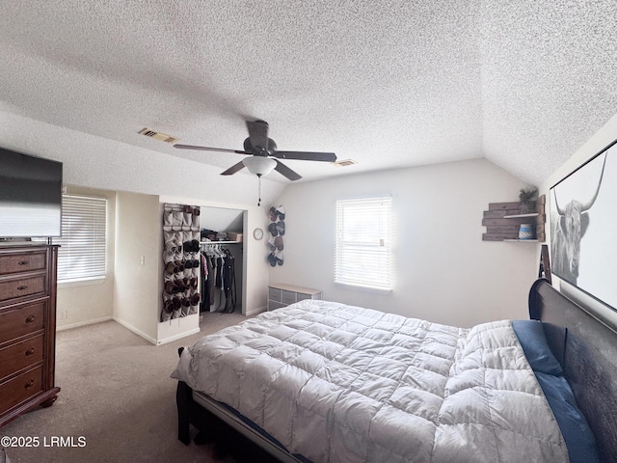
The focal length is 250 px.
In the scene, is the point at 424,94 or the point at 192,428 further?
the point at 192,428

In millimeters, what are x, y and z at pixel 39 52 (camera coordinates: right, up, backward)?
(-1347, 894, -1259)

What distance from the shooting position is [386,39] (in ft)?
3.79

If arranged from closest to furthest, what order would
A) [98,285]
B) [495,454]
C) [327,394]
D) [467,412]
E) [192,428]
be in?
[495,454] → [467,412] → [327,394] → [192,428] → [98,285]

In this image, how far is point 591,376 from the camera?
41.8 inches

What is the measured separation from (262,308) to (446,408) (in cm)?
400

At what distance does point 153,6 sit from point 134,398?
288 cm

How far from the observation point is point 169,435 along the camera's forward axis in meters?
1.88

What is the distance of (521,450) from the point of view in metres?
0.93

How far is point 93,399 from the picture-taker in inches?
88.3

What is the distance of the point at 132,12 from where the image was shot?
3.37 ft

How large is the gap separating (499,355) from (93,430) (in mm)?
2885

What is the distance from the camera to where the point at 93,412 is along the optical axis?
82.4 inches

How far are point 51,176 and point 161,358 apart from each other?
2.22 meters

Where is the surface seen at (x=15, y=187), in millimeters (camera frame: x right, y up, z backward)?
(-2374, 356, -2043)

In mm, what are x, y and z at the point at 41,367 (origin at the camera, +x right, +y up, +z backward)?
(-2262, -1158, -2137)

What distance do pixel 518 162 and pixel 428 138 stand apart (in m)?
0.87

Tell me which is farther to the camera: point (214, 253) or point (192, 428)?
point (214, 253)

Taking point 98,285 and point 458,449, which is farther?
point 98,285

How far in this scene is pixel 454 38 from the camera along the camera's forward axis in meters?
1.14

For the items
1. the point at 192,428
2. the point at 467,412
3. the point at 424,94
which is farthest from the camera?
the point at 192,428

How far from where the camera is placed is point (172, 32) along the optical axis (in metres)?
1.13

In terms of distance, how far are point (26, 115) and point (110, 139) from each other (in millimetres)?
566
